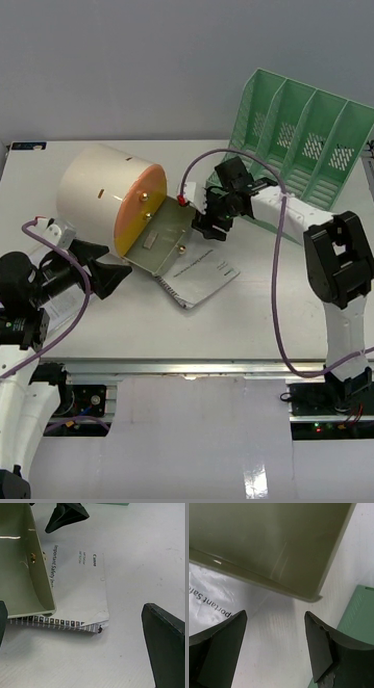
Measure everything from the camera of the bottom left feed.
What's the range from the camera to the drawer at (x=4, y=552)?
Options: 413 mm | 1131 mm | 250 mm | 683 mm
413 mm

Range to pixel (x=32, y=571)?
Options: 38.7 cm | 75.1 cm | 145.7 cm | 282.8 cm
38.7 cm

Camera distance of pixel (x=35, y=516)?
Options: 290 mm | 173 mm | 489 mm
489 mm

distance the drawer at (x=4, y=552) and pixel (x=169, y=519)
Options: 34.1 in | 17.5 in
17.5 in

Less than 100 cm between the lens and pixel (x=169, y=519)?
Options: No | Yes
Yes

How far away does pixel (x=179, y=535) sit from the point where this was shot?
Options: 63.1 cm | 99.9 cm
63.1 cm

